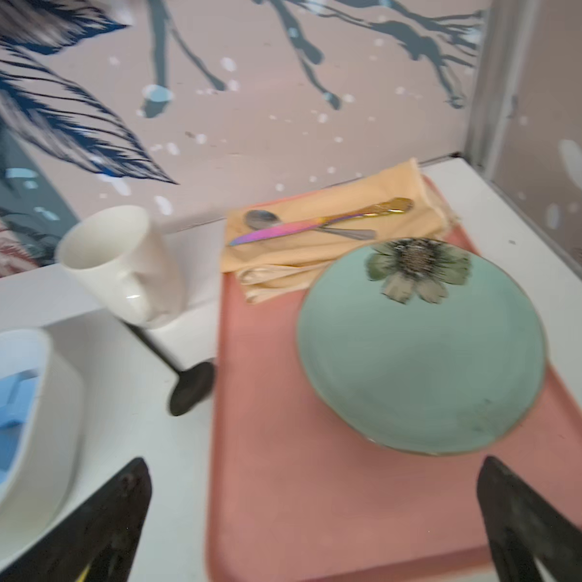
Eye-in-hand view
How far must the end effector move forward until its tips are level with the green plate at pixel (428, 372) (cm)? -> roughly 15 centimeters
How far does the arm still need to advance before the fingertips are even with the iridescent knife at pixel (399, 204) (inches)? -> roughly 13 inches
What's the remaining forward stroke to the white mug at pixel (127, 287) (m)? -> roughly 0.17 meters
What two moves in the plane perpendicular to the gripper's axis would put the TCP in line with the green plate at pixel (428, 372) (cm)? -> right: 9 centimeters; down: 9 centimeters
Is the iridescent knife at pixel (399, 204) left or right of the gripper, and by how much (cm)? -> right: 10 centimeters
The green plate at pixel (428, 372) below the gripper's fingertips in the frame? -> no
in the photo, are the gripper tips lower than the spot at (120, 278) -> yes
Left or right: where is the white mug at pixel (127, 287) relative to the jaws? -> left
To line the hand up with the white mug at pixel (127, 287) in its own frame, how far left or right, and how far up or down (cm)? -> left: 15 centimeters; down: 3 centimeters
